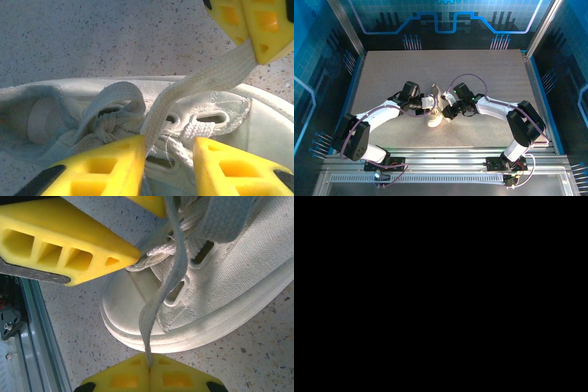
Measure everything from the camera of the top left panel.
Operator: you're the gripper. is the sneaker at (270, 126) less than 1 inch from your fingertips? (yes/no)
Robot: no
